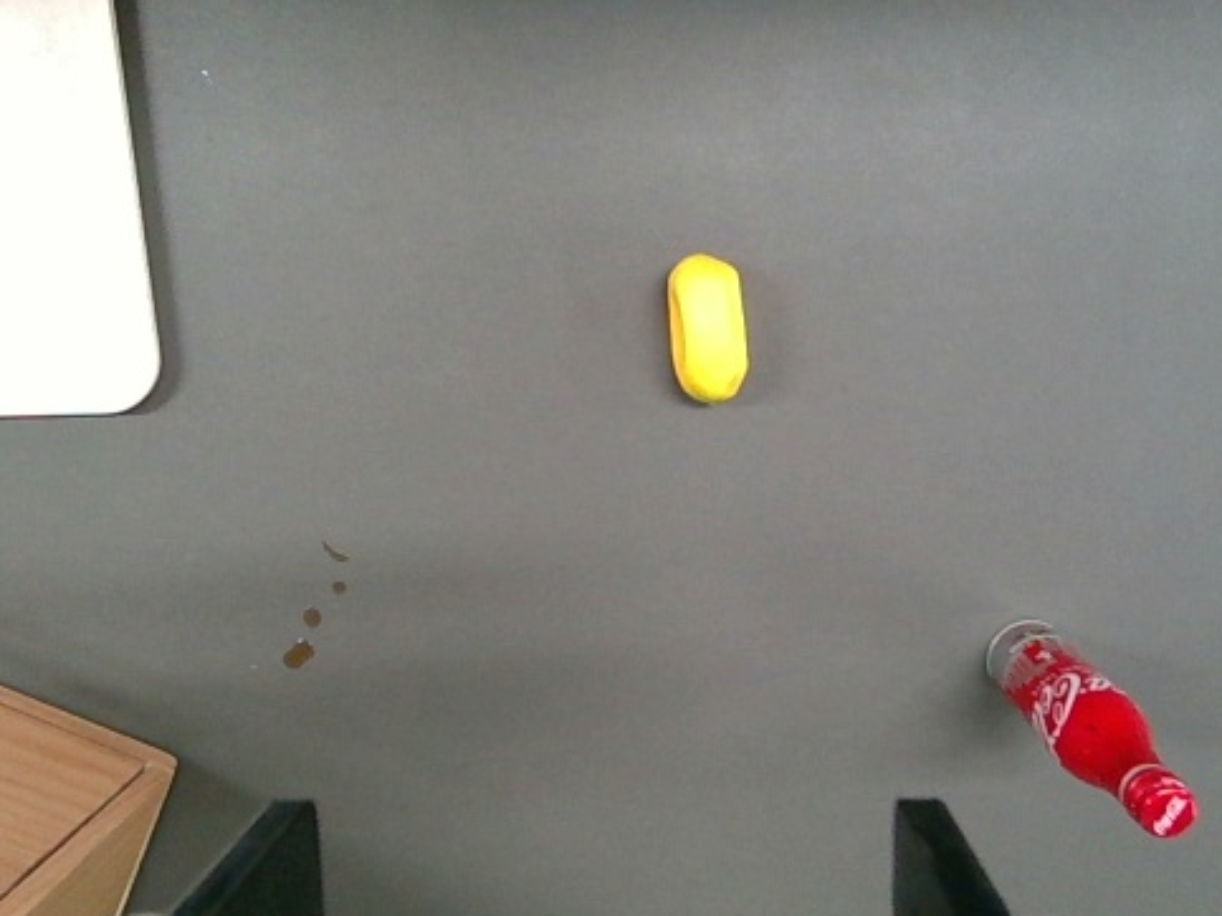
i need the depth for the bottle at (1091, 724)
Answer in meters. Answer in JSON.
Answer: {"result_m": 0.494}
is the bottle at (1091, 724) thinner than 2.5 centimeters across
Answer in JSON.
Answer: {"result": false}
